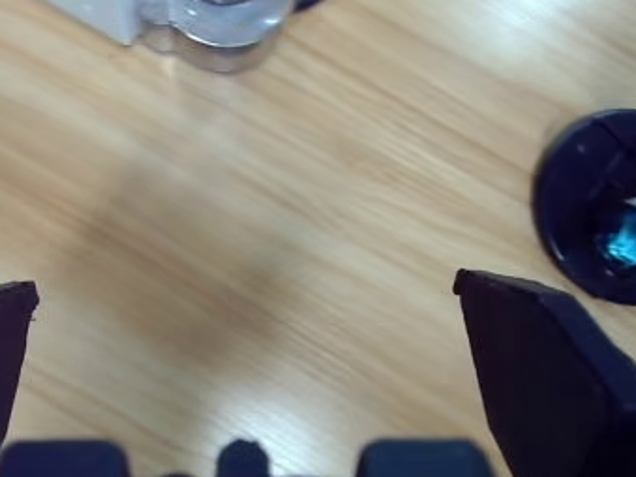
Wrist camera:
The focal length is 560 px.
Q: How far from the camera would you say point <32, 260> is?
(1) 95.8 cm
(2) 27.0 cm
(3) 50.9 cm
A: 2
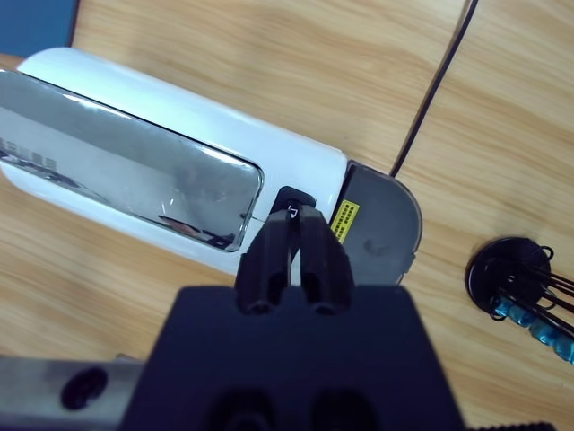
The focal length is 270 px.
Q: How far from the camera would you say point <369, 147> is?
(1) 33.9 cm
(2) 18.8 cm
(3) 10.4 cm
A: 1
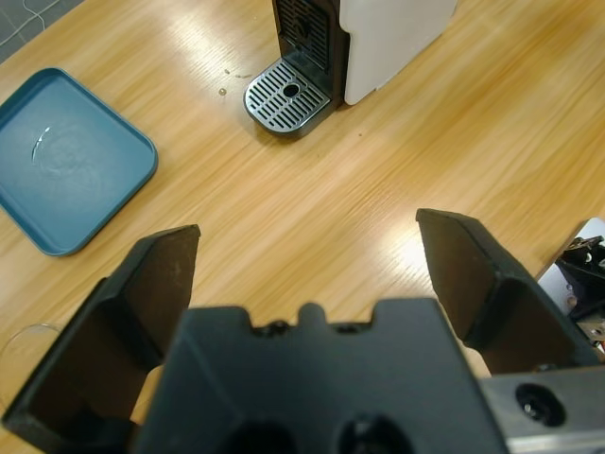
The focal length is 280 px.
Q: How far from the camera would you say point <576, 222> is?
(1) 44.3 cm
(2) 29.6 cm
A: 2
